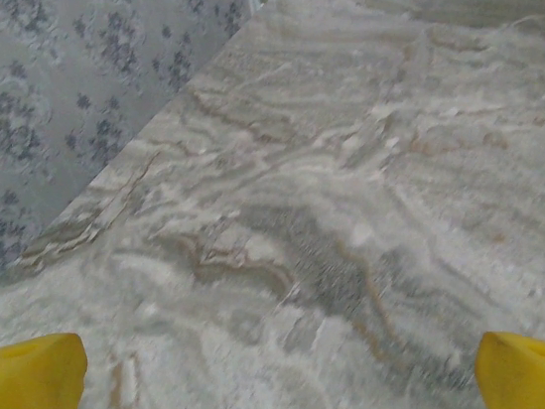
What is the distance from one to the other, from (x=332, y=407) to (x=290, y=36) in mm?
310

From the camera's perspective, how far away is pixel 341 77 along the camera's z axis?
301mm

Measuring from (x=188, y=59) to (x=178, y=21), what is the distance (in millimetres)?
38

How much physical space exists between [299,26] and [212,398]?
0.33m

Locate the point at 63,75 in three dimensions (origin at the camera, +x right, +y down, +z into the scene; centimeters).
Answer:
(-15.6, -9.5, 28.8)

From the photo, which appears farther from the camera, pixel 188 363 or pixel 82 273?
pixel 82 273

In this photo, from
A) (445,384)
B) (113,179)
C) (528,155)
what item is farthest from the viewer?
(113,179)

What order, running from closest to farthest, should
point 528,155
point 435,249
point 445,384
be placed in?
point 445,384
point 435,249
point 528,155

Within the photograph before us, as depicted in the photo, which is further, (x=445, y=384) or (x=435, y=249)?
(x=435, y=249)

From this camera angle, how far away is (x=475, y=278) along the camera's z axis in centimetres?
18.0

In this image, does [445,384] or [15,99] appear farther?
[15,99]

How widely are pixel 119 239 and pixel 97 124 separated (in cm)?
14.7

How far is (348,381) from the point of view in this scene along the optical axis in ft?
0.52

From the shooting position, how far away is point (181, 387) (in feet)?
0.54

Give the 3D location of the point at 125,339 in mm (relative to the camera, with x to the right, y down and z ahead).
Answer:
(-70, 64, 184)

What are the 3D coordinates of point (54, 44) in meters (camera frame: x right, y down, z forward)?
(-0.155, -0.114, 0.276)

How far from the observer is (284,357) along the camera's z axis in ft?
0.55

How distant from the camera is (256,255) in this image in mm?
205

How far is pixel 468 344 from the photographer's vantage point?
0.16 meters

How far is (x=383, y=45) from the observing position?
32.5 centimetres

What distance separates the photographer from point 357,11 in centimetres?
37.1

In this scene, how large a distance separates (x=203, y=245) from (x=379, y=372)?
110 millimetres

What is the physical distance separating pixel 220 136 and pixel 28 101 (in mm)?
135
